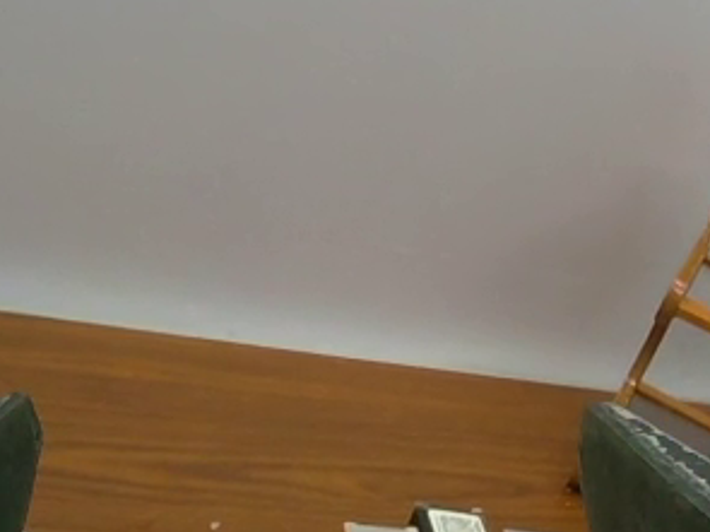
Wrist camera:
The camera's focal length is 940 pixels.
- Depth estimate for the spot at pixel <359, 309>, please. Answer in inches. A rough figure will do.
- 32 inches.
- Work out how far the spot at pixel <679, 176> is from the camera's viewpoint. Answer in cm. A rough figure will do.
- 81 centimeters.
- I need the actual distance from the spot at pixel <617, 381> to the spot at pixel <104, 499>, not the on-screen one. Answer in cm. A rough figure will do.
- 54 centimeters.
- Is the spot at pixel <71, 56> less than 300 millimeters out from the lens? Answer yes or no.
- No.
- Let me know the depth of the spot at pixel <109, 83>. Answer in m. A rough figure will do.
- 0.67 meters.
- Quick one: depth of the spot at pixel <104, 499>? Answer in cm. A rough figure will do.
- 56 centimeters.
